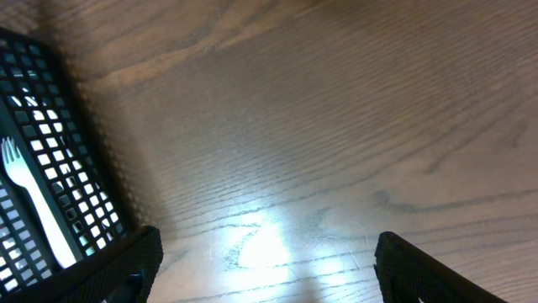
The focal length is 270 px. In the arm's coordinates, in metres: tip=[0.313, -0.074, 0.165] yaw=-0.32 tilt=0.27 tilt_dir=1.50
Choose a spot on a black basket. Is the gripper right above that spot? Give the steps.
Black basket: at (44, 122)
Going straight down, the gripper lands at: (279, 155)
Offset right in the picture ≈ -0.196 m
Offset up in the picture ≈ 0.035 m
Picture right, in the arm's axes = (cos(yaw), sin(yaw)) = (cos(-0.32), sin(-0.32)) = (0.949, -0.315)
Picture up, in the arm's axes = (-sin(yaw), cos(yaw)) = (0.315, 0.949)
Move = offset right × picture right + offset up × picture up = -0.196 × (0.949, -0.315) + 0.035 × (0.315, 0.949) = (-0.175, 0.095) m
Target = tip + move = (0.313, -0.074) + (-0.175, 0.095) = (0.138, 0.021) m
Distance to move = √((-0.175)² + 0.095²) = 0.199 m
Lined up (within 0.02 m)? 0.199 ≥ 0.02, so no
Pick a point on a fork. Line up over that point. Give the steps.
Fork: at (19, 173)
Going straight down, the gripper lands at: (279, 155)
Offset right in the picture ≈ -0.268 m
Offset up in the picture ≈ -0.021 m
Picture right, in the arm's axes = (cos(yaw), sin(yaw)) = (cos(-0.32), sin(-0.32)) = (0.949, -0.315)
Picture up, in the arm's axes = (-sin(yaw), cos(yaw)) = (0.315, 0.949)
Move = offset right × picture right + offset up × picture up = -0.268 × (0.949, -0.315) + (-0.021) × (0.315, 0.949) = (-0.261, 0.064) m
Target = tip + move = (0.313, -0.074) + (-0.261, 0.064) = (0.052, -0.010) m
Distance to move = √((-0.261)² + 0.064²) = 0.269 m
Lined up already (within 0.02 m)? 0.269 ≥ 0.02, so no
